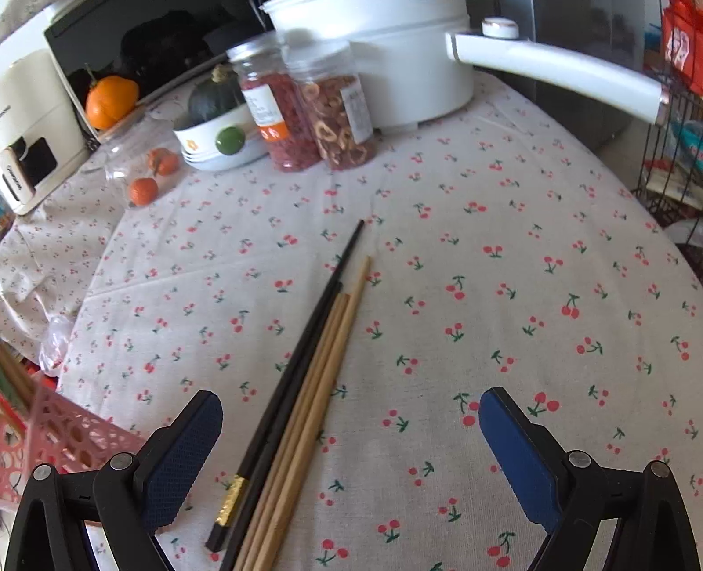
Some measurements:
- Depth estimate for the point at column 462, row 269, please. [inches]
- Roughly 8.0 in.
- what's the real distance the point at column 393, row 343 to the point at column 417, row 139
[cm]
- I'd say 23.4 cm.
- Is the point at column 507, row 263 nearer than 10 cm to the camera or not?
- No
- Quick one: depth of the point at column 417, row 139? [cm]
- Close to 30.9 cm.
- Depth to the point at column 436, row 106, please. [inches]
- About 11.6 in from the camera.
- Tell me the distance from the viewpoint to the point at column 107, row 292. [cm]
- That's 28.7 cm.
